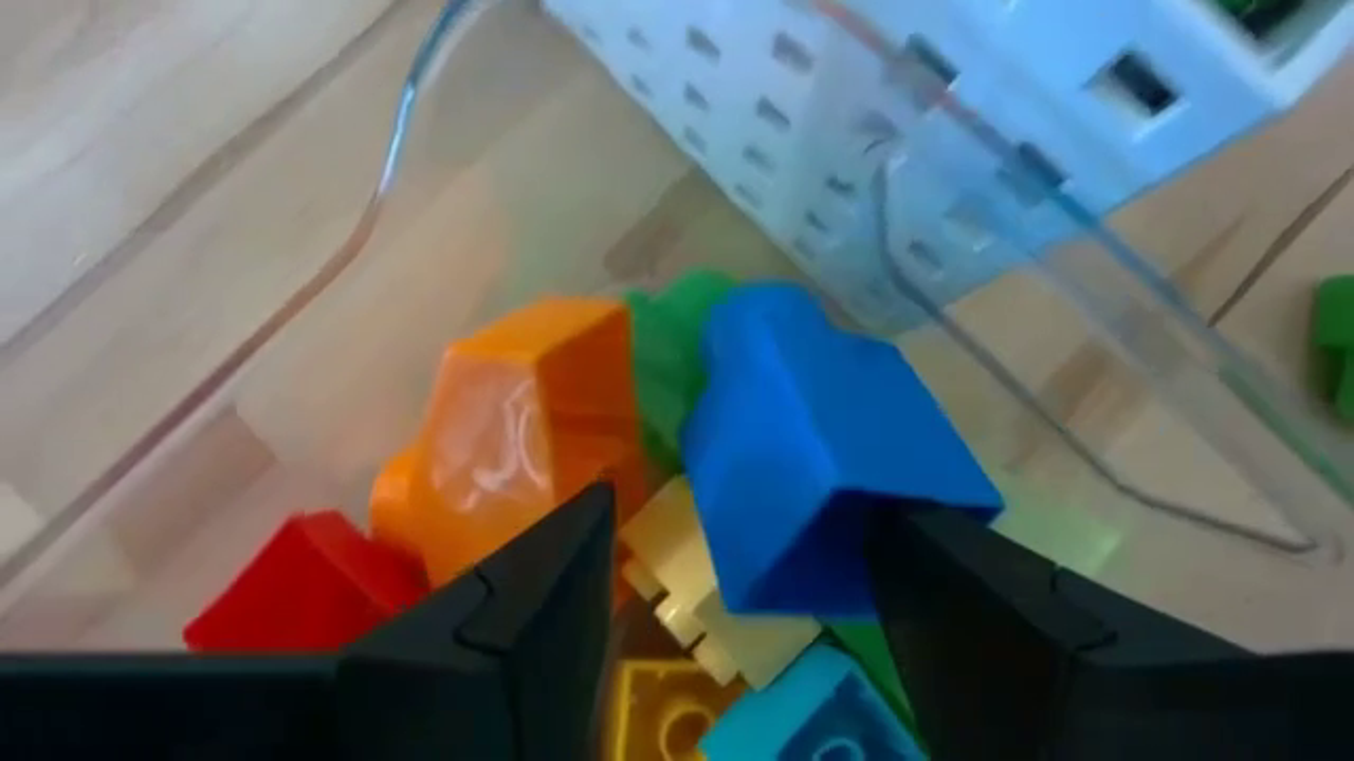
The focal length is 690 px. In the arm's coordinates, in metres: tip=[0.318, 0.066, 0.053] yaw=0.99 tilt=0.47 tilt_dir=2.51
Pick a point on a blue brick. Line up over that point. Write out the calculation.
Blue brick: pixel (815, 468)
Where the gripper would land: (746, 506)
Offset right in the picture ≈ 0.008 m
Offset up in the picture ≈ 0.006 m
Picture right, in the arm's axes = (cos(yaw), sin(yaw)) = (cos(0.99), sin(0.99)) = (0.549, 0.836)
Picture up, in the arm's axes = (-sin(yaw), cos(yaw)) = (-0.836, 0.549)
Move = offset right × picture right + offset up × picture up = 0.008 × (0.549, 0.836) + 0.006 × (-0.836, 0.549) = (-0.001, 0.010) m
Goal = tip + move = (0.318, 0.066) + (-0.001, 0.010) = (0.317, 0.076) m
Length of the move = √((-0.001)² + 0.010²) = 0.010 m
Lined up already (within 0.02 m)? 0.010 < 0.02, so yes
